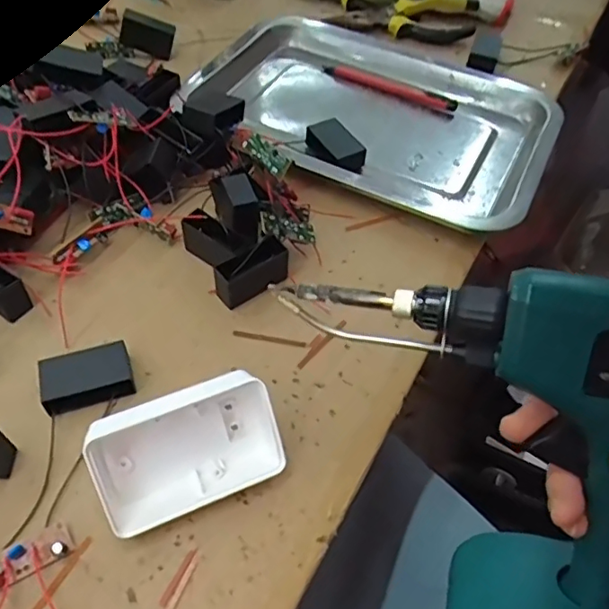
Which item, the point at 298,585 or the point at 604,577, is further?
the point at 298,585

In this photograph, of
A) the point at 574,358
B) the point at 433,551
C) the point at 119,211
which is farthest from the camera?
the point at 433,551

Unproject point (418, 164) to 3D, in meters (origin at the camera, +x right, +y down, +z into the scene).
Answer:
(0.096, -0.117, 0.478)

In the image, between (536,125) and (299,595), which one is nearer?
(299,595)

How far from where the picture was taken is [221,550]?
0.934 feet

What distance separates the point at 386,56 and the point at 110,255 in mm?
346

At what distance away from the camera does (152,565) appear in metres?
0.279

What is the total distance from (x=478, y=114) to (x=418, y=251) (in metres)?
0.200

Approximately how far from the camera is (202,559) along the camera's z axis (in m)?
0.281

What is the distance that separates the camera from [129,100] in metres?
0.452

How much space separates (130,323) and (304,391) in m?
0.121

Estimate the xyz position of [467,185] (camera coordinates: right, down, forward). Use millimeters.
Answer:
(134, -98, 467)

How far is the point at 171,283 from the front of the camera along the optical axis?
39.1cm

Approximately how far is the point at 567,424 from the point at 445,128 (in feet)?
1.146

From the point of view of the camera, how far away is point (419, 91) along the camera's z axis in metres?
0.532

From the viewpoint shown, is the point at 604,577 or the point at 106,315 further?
the point at 106,315

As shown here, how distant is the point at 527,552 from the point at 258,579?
0.137 m

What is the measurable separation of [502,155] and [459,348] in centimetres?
30.2

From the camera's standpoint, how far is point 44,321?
0.363 metres

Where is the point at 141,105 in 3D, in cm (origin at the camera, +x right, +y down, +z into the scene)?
(-12.9, -15.7, 45.0)

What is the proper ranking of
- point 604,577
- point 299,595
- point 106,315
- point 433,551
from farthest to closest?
1. point 433,551
2. point 106,315
3. point 299,595
4. point 604,577

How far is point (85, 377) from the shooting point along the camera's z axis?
0.319 meters

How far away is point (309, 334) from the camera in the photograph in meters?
0.371
